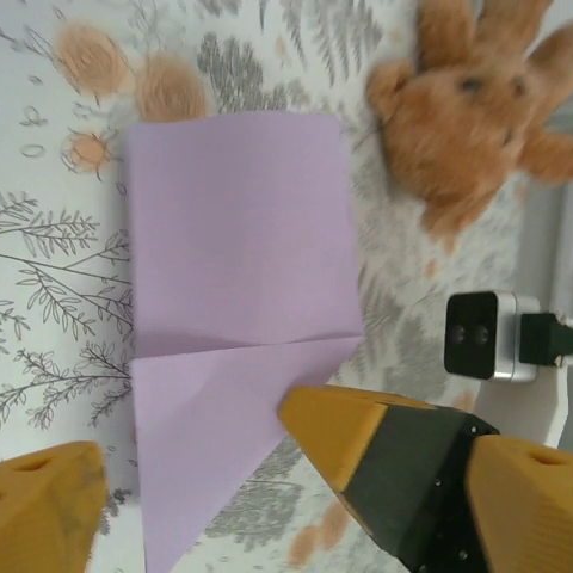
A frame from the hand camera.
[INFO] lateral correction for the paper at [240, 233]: 0.7 inches left
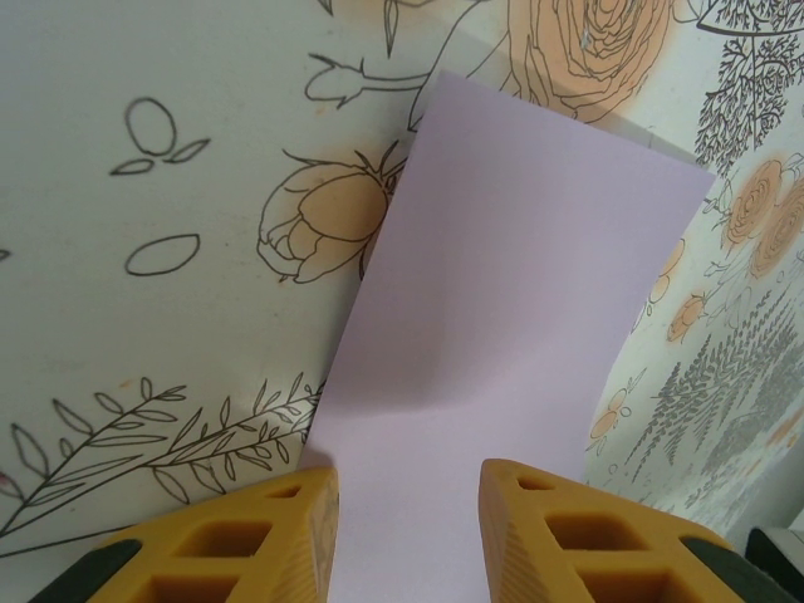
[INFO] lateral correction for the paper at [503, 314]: 0.7 inches right
